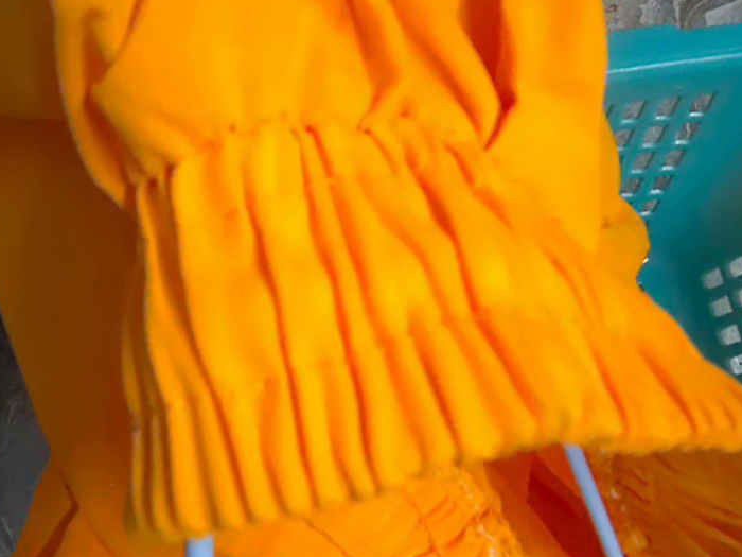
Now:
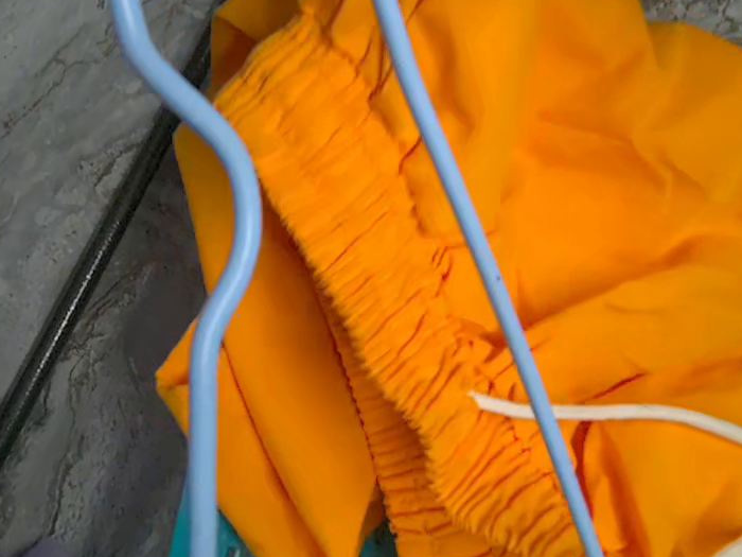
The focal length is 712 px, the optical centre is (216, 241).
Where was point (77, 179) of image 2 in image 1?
out of view
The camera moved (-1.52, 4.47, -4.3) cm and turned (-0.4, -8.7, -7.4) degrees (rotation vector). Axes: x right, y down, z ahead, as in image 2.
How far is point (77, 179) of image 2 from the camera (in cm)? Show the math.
In image 1: out of view, so can't triangulate
Depth ≈ 41.9 cm
